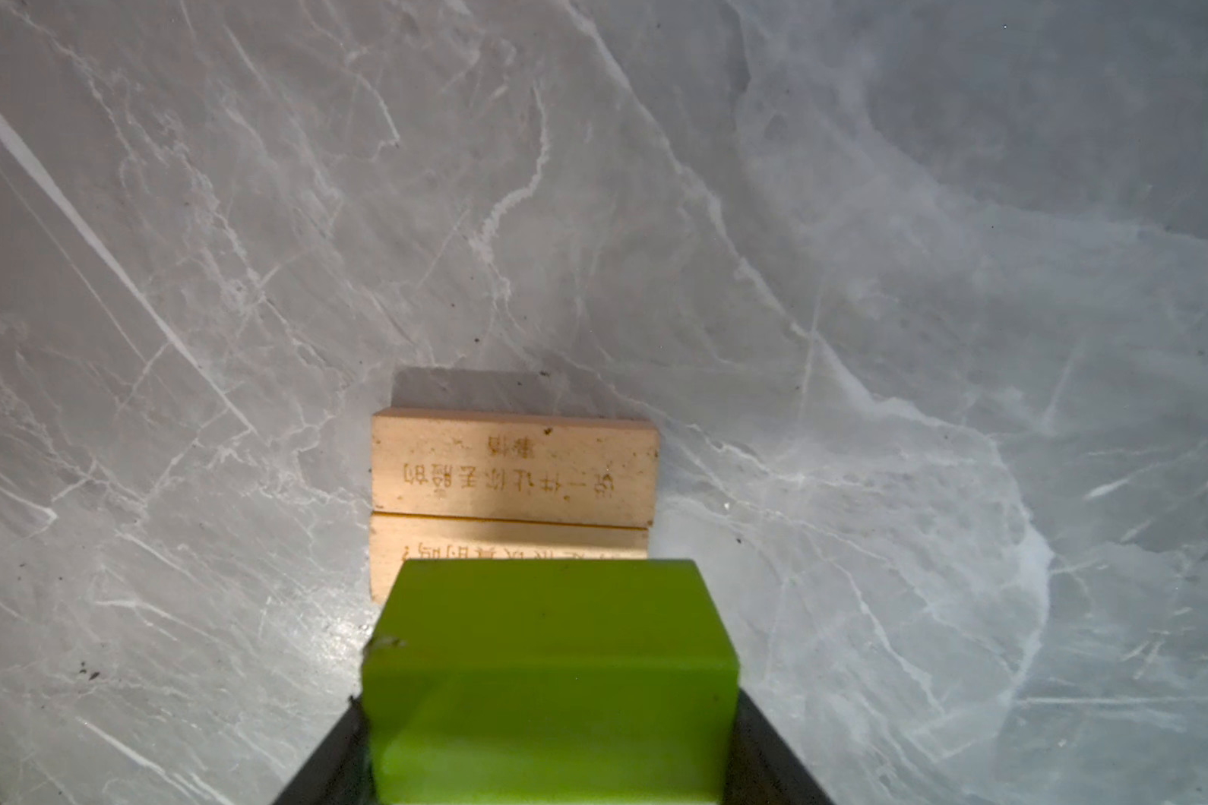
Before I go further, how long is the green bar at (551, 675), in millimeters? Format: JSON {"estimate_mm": 59}
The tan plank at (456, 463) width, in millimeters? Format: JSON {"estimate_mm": 26}
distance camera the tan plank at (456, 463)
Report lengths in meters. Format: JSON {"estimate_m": 0.134}
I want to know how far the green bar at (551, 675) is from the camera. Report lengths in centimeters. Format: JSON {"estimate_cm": 8.1}
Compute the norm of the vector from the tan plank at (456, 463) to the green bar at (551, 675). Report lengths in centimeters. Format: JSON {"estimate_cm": 6.5}
